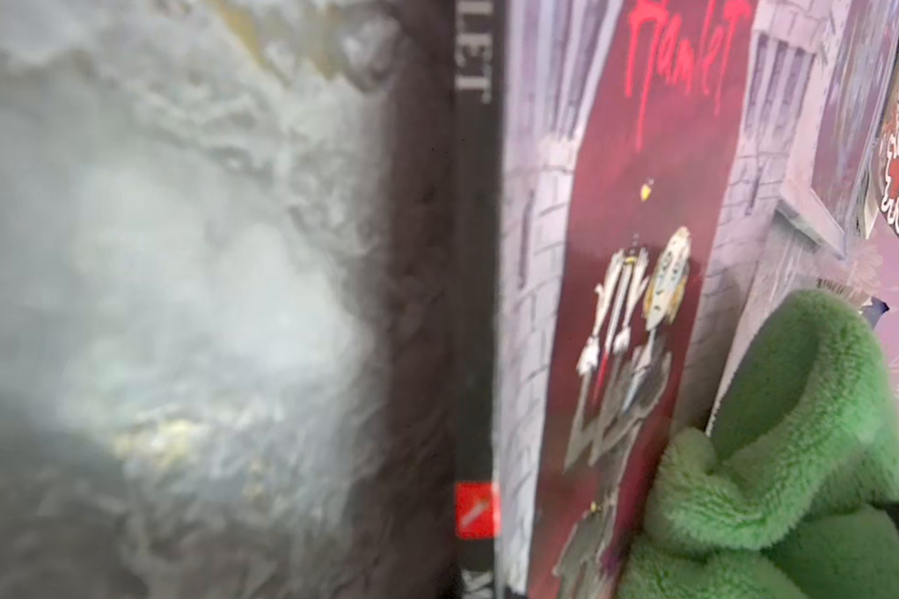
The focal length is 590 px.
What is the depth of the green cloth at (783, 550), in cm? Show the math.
True span ≈ 6.5 cm
Edge pixels: (620, 583), (895, 529)
Apparent span = √((895 - 620)² + (583 - 529)²) = 280 px
Depth = focal length × true span / apparent span = 590 × 6.5 / 280 = 13.7 cm
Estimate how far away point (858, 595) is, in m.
0.126
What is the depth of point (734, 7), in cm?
11.5
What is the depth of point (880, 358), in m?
0.145
